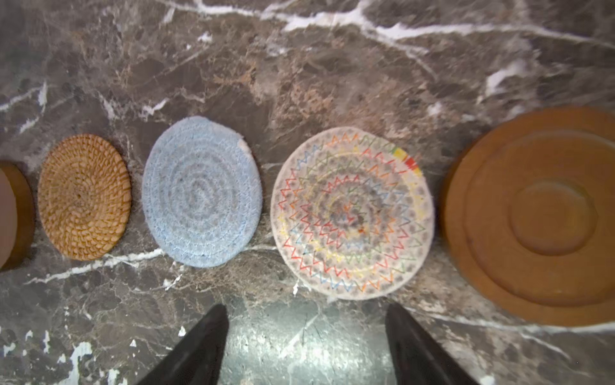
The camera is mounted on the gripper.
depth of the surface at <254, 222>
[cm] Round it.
16
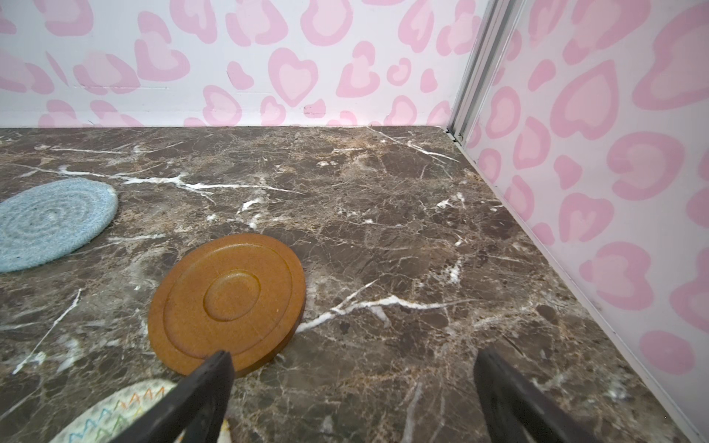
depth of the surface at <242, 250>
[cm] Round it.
21
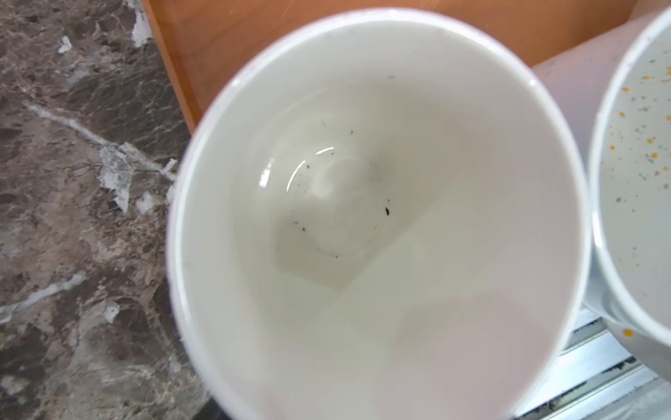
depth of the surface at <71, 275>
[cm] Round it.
16
